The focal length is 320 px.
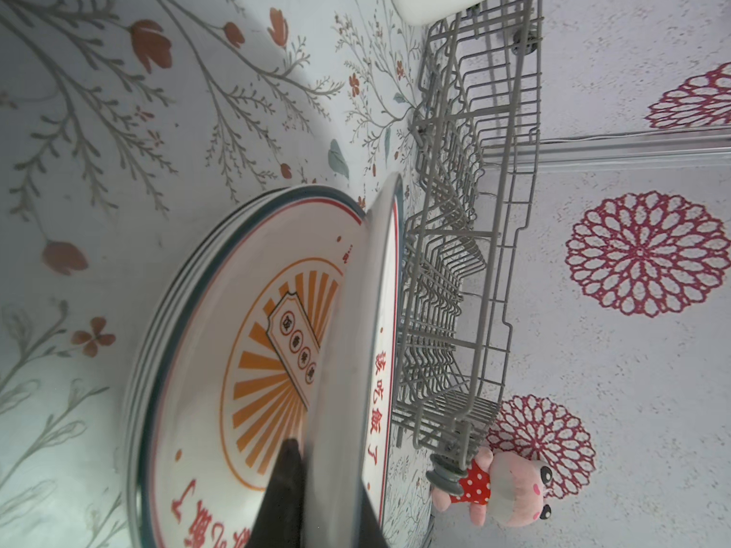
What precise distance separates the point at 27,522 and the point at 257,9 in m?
0.19

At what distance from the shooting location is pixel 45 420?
81 mm

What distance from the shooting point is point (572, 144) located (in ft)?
2.13

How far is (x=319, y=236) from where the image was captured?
0.477 feet

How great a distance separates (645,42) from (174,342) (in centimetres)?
58.3

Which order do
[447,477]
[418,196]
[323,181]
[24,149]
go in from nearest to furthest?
[24,149]
[323,181]
[447,477]
[418,196]

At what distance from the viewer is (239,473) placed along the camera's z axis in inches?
4.65

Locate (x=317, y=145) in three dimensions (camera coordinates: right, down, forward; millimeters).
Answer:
(-29, -69, 180)

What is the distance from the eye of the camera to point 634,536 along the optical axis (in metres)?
0.58

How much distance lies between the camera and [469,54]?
1.397ft

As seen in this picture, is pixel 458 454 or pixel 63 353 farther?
pixel 458 454

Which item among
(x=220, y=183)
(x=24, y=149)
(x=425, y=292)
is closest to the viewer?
(x=24, y=149)

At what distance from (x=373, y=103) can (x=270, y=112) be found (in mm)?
109

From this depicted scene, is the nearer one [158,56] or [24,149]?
[24,149]

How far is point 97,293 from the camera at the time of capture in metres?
0.09

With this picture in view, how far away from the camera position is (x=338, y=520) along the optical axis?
0.06m

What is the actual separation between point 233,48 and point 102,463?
15.3 cm

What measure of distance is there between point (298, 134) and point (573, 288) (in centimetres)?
65.4

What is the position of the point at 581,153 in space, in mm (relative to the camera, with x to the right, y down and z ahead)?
(400, -213, 664)

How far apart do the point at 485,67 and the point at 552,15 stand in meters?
0.08

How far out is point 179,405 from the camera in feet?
0.29

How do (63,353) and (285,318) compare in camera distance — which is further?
(285,318)

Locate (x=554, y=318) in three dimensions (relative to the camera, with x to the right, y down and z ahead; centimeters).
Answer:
(35.2, 7.9, 66.6)
